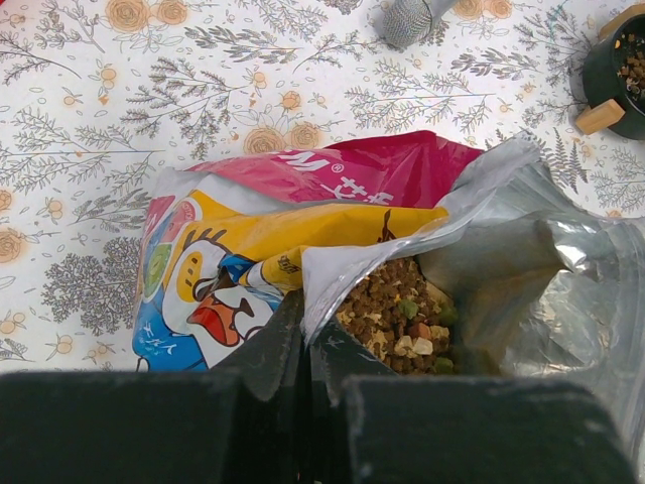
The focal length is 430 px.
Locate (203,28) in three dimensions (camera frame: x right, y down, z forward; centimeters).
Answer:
(-11.7, -20.8, 42.0)

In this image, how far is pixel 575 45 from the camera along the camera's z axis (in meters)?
0.51

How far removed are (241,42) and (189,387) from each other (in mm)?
450

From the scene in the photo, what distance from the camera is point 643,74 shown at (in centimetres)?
47.0

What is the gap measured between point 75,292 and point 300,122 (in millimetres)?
256

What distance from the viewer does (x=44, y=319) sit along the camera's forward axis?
0.35m

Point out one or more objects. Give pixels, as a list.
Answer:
- kibble (397, 313)

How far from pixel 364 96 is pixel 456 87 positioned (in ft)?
0.34

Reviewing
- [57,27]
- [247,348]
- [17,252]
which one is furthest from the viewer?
[57,27]

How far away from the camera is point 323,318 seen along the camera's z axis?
0.10m

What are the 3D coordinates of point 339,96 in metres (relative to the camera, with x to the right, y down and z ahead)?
(0.017, -0.147, 0.438)

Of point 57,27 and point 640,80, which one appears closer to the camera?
point 57,27

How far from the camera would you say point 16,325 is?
0.35 metres

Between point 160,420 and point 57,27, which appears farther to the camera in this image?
point 57,27

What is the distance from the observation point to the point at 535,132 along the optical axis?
1.573ft

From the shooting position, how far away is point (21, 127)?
0.37 metres

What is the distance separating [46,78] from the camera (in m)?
0.38
